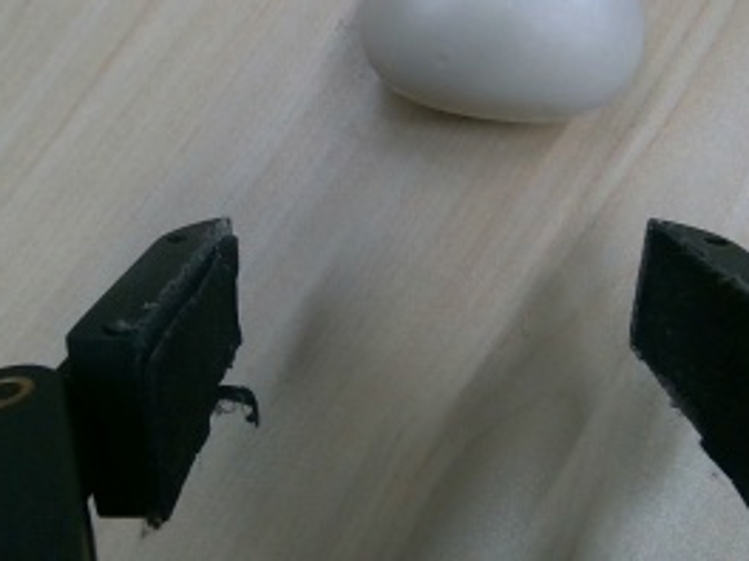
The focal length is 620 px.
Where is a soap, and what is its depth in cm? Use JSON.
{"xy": [512, 1], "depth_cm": 10.2}
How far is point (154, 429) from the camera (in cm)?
6.8
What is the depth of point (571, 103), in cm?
10.8
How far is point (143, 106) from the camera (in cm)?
13.8
